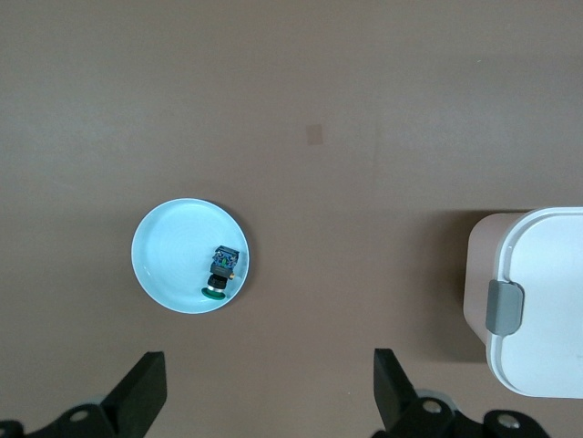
Does the blue plate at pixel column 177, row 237 lie left or right of the jaws? -> left
Along the approach vector, what's the offset from the TCP to the blue plate (centimetres)? A rough figure will do. Number only. -> 39
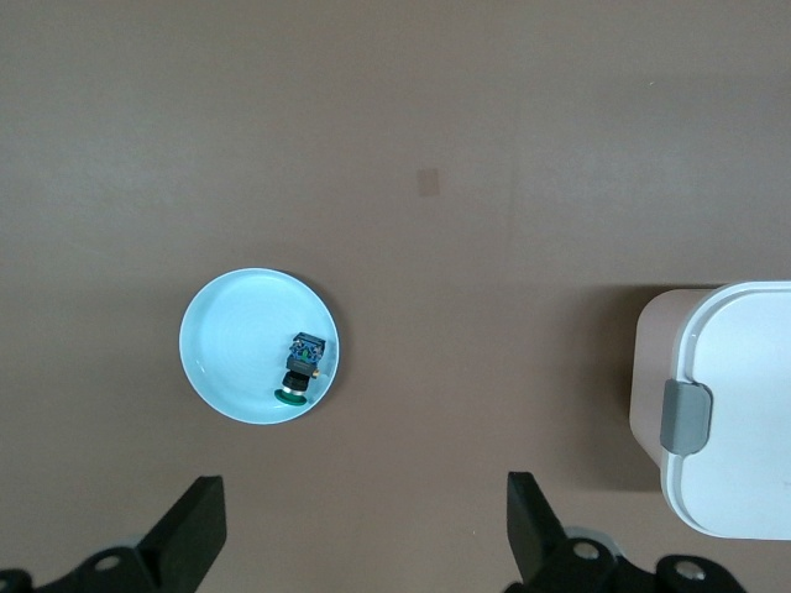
Does the blue plate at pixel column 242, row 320 lie left or right of the jaws? -> left
Along the approach vector, what's the offset from the TCP to the blue plate (centimetres)? A rough figure will do. Number only. -> 39
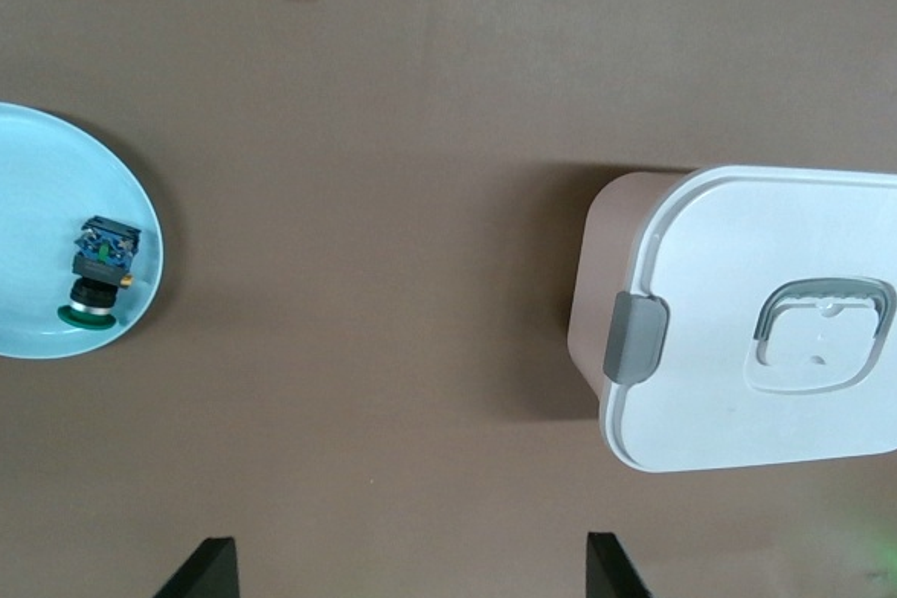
Does the blue plate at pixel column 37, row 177 lie left or right of the jaws? -> left
Along the approach vector, what's the offset from the TCP to the blue plate (centimetres)? A rough figure will do. Number only. -> 26
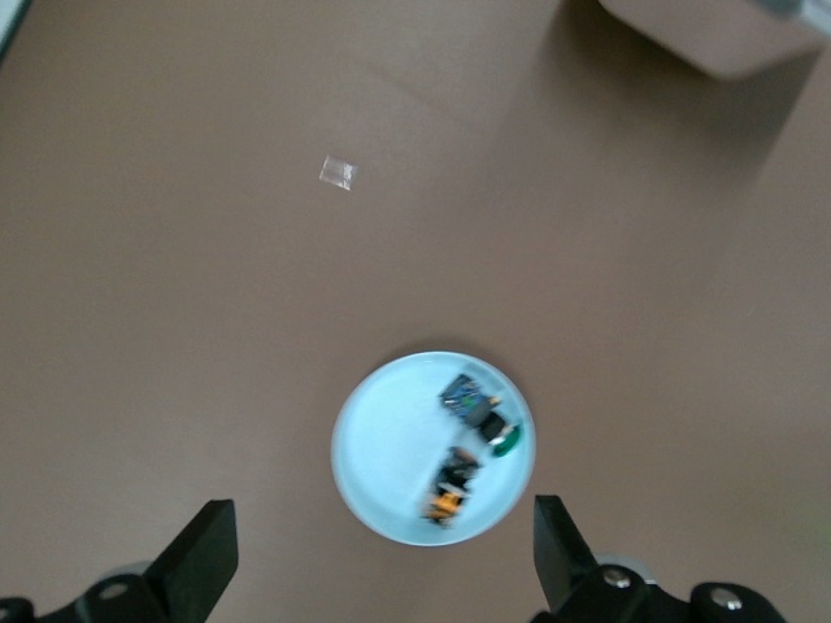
Along the approach vector, what's the offset from the TCP to the light blue plate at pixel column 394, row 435 (centimetres)? A rough figure will do. Number only. -> 30
